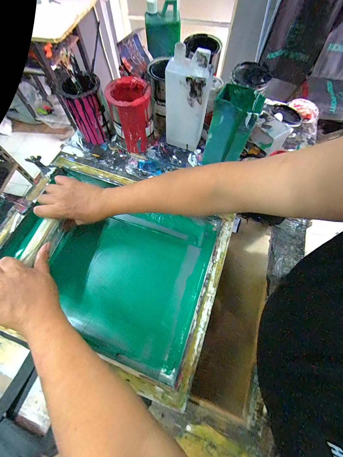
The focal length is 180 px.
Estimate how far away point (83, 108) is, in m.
0.480
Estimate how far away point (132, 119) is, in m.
0.446
